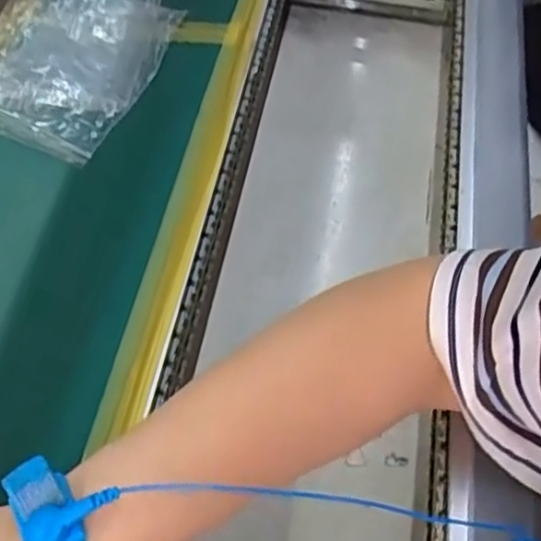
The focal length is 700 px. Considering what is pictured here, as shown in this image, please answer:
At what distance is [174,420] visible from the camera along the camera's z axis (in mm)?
310

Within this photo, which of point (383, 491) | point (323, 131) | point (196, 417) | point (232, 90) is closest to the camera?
point (196, 417)

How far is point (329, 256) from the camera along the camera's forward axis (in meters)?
0.573

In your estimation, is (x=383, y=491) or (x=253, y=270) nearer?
(x=383, y=491)

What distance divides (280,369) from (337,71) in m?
0.447

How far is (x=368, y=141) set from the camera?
25.38 inches

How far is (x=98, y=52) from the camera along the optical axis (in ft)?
1.756

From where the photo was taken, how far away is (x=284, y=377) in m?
0.313

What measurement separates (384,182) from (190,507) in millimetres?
403

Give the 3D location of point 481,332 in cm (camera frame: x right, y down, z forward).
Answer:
(9.3, 2.7, 30.5)

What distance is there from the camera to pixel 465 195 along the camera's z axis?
1.559ft

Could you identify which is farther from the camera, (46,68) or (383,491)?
(46,68)

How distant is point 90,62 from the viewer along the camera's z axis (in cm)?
53.0

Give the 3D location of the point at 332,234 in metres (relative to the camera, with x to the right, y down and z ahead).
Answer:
(0.052, -0.030, 0.584)

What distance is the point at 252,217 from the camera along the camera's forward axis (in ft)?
1.916

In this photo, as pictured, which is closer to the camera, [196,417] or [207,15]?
[196,417]

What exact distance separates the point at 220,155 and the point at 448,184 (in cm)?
16.4

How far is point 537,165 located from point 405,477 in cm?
46.0

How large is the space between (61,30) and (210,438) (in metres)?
0.386

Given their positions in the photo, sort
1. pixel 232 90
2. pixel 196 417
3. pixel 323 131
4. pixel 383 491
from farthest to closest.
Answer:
pixel 323 131 → pixel 232 90 → pixel 383 491 → pixel 196 417

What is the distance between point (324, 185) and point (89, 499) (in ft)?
1.290

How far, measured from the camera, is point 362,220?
0.602m

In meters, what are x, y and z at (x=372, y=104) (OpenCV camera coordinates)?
(0.096, -0.155, 0.659)
